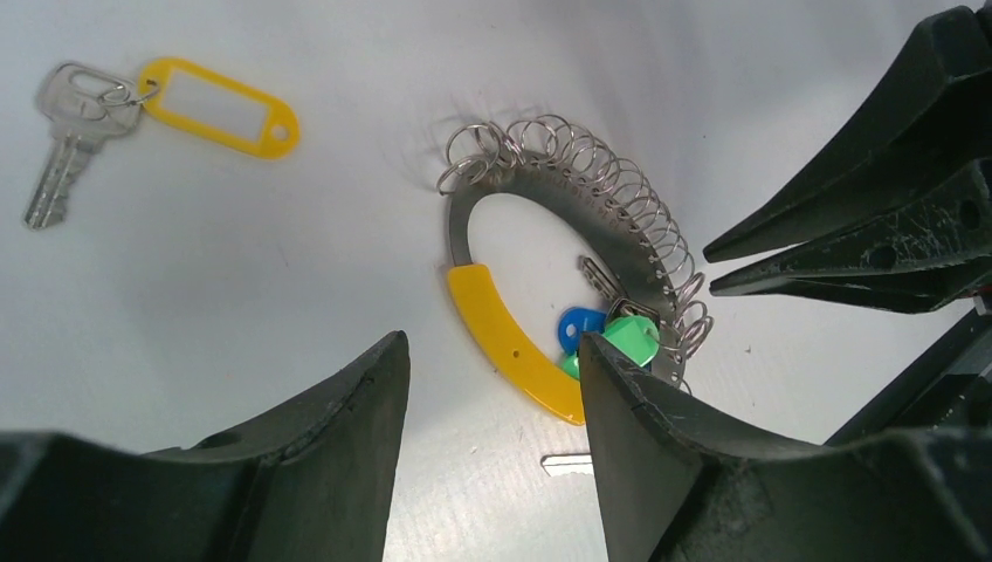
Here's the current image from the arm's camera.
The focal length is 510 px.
Prompt: Treating the image as a 2D array with row 0 at the bottom, is the orange-tagged key at <205, 104> in a lower-numbered row than the blue-tagged key at <580, 316>?
Response: no

Prompt: Imagine showing someone this image flipped left-to-right; which object would they see farther right, the orange-tagged key at <205, 104> or the blue-tagged key at <580, 316>?
Response: the orange-tagged key

Prompt: Which of the blue-tagged key at <580, 316> or the orange-tagged key at <205, 104> would a right-to-left scan of the image pass over first?
Response: the blue-tagged key

